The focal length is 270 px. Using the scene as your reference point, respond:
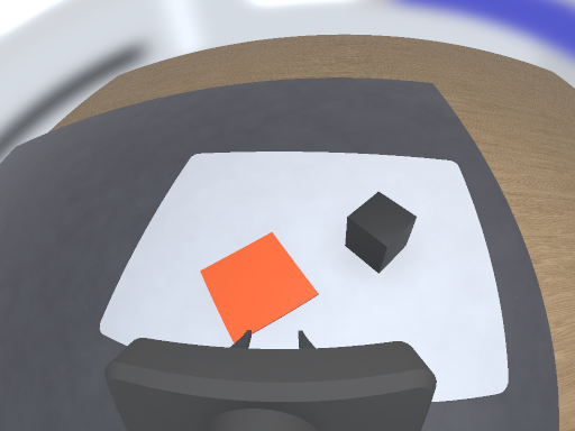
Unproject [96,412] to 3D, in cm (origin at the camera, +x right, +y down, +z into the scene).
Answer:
(-19.1, 19.7, 16.3)

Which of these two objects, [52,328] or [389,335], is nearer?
[389,335]

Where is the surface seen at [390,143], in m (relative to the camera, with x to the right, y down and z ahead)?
(0.156, -0.110, 0.372)

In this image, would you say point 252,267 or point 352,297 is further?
point 252,267

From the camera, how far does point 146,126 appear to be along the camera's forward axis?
541 millimetres

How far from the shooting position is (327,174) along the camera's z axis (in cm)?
33.7

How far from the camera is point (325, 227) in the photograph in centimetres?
28.2

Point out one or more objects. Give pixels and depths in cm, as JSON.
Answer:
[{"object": "block", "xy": [379, 230], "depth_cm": 21.5}, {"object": "tile", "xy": [256, 286], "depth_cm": 24.3}]

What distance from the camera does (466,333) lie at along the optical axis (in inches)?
7.15

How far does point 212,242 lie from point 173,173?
17.2 cm

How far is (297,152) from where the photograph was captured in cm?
37.7

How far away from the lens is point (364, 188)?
12.32 inches

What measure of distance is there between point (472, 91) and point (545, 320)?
255.6 cm

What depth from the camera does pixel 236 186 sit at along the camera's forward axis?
343mm

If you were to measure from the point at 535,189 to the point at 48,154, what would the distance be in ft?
7.32

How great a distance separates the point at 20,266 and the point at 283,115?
0.58 m

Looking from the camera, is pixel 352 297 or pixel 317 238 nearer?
pixel 352 297

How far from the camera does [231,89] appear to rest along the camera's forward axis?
599 millimetres
